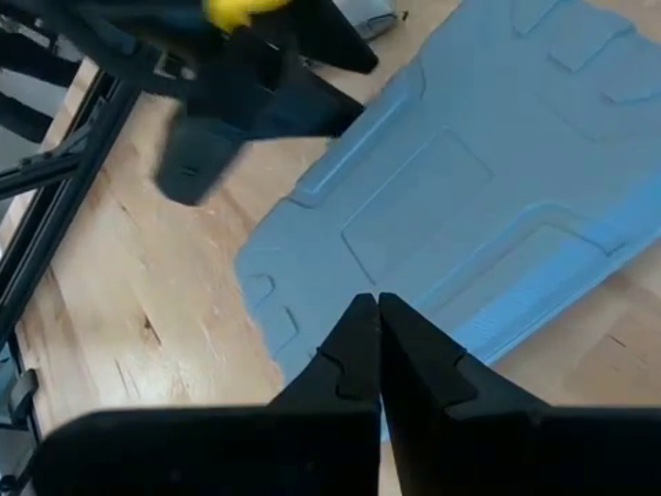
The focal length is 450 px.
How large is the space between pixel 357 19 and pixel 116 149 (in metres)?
0.312

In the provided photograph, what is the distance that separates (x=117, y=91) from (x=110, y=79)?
0.123 ft

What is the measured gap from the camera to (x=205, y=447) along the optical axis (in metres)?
0.036

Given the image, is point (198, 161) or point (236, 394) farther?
point (236, 394)

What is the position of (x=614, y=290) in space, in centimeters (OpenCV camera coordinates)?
(11.5, 1.7, 17.5)

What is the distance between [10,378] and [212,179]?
48.9 cm

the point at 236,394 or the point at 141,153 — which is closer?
the point at 236,394

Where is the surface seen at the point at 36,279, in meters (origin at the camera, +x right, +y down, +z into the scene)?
(-0.332, 0.035, 0.515)

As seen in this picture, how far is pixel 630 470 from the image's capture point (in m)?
0.037

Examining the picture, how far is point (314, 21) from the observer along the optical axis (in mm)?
238

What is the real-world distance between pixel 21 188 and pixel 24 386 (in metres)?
0.203

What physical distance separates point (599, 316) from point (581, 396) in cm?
3.3

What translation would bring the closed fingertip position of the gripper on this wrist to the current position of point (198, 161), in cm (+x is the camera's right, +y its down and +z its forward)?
(-6.1, -5.0, 5.3)

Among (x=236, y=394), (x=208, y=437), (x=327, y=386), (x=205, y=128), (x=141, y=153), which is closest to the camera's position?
(x=208, y=437)

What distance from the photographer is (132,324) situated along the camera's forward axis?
38.2 centimetres

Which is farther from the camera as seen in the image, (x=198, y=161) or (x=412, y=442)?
(x=198, y=161)

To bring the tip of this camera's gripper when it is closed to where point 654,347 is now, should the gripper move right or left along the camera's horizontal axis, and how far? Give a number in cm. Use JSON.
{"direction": "right", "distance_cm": 10.8}

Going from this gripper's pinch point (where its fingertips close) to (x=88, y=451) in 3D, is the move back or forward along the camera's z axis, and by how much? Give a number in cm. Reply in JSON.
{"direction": "back", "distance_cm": 7.2}

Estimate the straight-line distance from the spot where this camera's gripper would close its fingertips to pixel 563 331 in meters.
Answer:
0.113

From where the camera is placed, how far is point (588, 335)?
177 millimetres

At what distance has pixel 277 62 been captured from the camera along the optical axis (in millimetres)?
183

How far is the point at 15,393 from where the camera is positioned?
471 mm

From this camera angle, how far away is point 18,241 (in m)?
0.528

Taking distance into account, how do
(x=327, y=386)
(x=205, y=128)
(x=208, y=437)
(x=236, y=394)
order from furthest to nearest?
(x=236, y=394) → (x=205, y=128) → (x=327, y=386) → (x=208, y=437)

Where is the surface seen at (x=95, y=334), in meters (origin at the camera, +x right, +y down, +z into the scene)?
(-0.215, 0.079, 0.417)

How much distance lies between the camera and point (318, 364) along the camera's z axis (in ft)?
0.234

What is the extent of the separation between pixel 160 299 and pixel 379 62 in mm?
246
